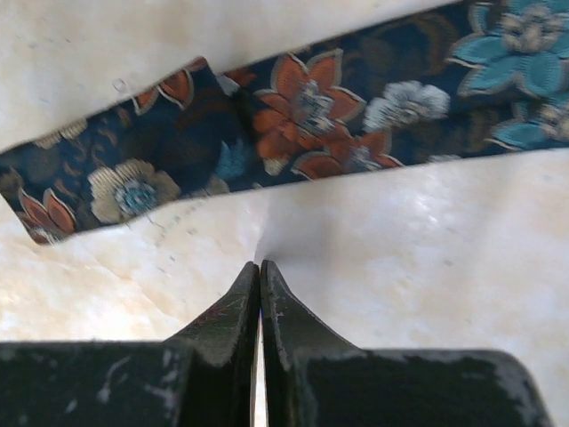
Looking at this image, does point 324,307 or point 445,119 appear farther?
point 324,307

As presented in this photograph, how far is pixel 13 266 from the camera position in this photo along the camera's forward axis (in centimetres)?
17.2

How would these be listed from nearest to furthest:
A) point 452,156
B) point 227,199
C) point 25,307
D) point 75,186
point 75,186 < point 452,156 < point 227,199 < point 25,307

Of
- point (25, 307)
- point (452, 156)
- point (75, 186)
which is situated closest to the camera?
point (75, 186)

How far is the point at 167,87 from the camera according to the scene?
0.332 feet

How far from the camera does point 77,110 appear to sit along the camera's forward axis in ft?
0.479

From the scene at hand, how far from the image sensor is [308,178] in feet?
0.445

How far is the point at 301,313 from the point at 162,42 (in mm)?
106

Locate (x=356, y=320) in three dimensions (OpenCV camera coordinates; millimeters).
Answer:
(29, 43, 156)

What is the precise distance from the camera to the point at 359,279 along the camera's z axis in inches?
5.94

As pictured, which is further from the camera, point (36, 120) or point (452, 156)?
point (36, 120)

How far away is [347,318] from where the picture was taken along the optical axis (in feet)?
0.513

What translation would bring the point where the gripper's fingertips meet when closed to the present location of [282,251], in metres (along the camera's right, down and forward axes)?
(0.008, -0.007, 0.003)

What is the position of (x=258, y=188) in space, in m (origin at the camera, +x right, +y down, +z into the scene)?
(-0.010, -0.009, 0.140)

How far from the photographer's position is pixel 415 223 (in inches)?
5.57

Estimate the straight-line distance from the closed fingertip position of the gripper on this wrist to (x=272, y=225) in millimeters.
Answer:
17

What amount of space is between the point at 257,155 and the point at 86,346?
0.102 meters

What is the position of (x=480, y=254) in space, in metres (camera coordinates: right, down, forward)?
(0.071, 0.015, 0.142)

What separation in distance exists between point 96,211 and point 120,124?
0.027 m

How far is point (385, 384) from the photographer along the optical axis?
0.104 feet

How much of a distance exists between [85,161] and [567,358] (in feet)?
0.600

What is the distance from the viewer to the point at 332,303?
156 mm

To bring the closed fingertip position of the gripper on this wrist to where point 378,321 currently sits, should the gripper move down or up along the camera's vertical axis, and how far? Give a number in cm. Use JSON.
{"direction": "down", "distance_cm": 2.2}

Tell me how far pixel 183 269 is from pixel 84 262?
1.84 inches

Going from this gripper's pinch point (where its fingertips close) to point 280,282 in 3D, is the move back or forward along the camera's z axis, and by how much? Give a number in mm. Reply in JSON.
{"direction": "back", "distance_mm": 30}

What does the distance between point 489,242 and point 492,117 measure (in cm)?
4.5

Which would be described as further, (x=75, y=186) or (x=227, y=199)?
(x=227, y=199)
